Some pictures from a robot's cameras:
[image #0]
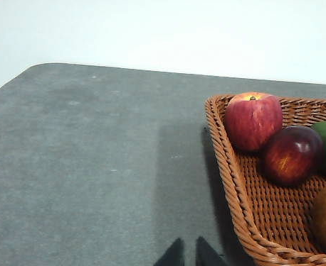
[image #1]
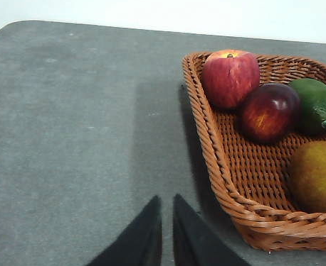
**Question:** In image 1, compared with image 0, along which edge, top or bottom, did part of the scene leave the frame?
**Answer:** top

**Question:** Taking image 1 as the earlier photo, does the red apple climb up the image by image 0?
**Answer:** no

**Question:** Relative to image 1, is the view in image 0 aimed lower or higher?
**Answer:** higher

